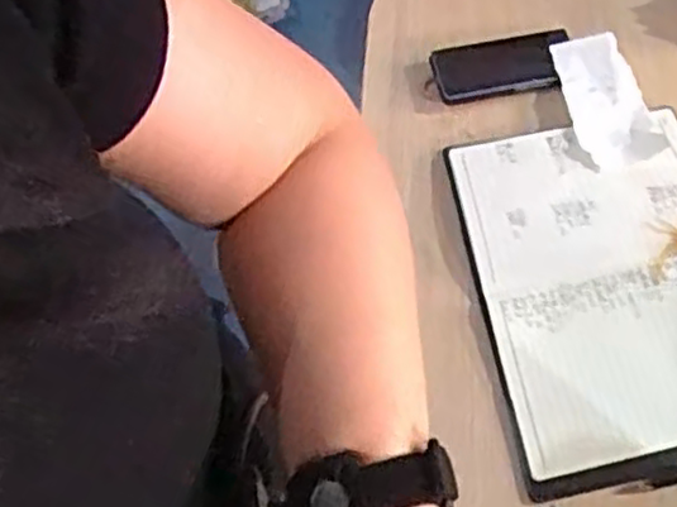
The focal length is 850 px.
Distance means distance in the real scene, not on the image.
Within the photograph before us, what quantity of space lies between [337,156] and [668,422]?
45.1 cm

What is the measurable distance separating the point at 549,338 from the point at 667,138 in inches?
9.71

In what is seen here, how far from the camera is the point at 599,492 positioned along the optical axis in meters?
0.705

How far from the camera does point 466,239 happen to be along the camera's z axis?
825 millimetres

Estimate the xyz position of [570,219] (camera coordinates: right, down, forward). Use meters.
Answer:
(0.223, -0.032, 0.801)

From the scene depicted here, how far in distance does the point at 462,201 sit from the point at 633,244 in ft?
0.563

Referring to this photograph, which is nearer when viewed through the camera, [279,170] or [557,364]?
[279,170]

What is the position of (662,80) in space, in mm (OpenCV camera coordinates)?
(353, -188, 876)

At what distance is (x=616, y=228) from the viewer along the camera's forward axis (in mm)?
787

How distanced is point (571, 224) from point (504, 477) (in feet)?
0.791

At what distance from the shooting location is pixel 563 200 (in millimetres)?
810

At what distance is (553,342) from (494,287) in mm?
75

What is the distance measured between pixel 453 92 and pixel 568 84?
0.416 ft

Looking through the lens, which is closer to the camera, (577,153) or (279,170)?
(279,170)

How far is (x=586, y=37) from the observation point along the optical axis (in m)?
0.909

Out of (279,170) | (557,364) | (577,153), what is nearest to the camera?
(279,170)

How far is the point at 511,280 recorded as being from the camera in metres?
0.789

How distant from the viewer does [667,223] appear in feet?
2.558

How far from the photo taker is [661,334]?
2.445ft

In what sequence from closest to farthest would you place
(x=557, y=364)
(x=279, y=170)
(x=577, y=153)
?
(x=279, y=170) < (x=557, y=364) < (x=577, y=153)

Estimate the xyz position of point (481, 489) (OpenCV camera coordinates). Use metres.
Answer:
(0.121, 0.195, 0.721)

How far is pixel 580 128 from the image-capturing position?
85.2cm
